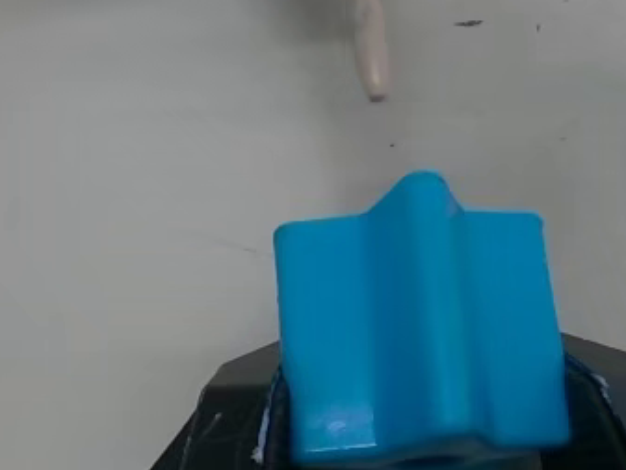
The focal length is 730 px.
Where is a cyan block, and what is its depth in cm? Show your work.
Position in the image: (420, 344)
Opposite edges: (405, 177), (433, 452)
Apparent size = √((433 - 405)² + (452 - 177)²) = 276 px
True size ≈ 3.0 cm
Distance = focal length × true size / apparent size = 730 × 3.0 / 276 = 7.9 cm
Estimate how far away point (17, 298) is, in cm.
11.2
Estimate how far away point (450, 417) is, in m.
0.069
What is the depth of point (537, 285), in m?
0.082
